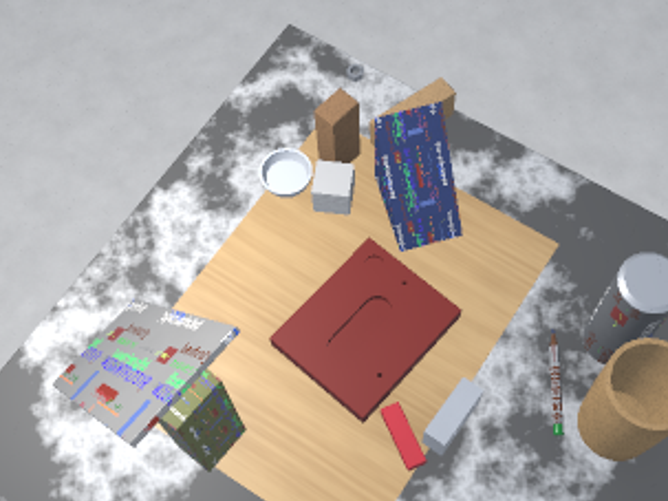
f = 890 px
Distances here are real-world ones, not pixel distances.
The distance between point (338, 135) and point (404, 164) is 6.8 centimeters.
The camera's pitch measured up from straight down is 27°.
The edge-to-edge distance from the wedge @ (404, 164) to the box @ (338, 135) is 2.7 centimeters.
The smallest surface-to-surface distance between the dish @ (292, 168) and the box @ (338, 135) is 1.1 centimeters.
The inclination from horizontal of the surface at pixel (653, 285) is 0°.
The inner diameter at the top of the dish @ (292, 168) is 4.7 centimeters.
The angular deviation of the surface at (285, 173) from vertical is 89°.
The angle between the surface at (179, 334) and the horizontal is 48°.
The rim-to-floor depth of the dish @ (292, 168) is 1.2 centimeters.
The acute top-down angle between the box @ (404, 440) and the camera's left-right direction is 67°.
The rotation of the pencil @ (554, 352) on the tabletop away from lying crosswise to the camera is 87°.
